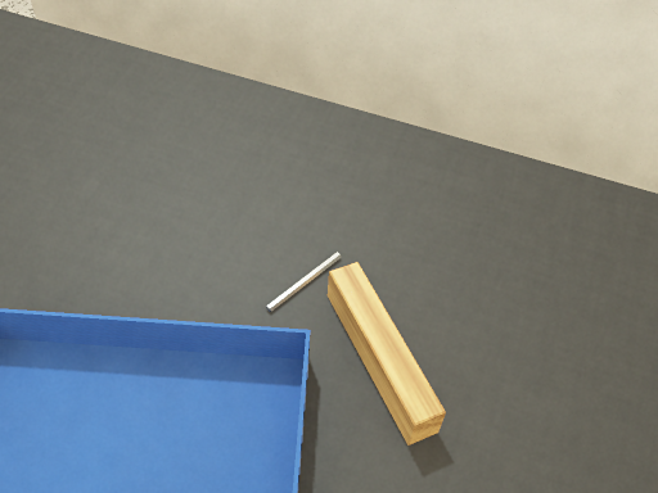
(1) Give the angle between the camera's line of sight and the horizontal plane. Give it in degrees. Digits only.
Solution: 52
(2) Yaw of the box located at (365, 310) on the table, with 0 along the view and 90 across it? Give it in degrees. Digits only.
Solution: 28
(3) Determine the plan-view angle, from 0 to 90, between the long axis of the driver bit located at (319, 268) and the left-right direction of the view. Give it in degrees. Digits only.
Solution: 45
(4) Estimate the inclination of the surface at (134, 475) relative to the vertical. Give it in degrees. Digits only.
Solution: 90
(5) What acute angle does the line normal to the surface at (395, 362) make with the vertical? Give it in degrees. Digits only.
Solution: 0
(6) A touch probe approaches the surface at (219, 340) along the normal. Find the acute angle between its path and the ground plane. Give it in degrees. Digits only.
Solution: 0
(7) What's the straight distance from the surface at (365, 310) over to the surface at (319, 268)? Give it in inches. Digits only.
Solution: 2
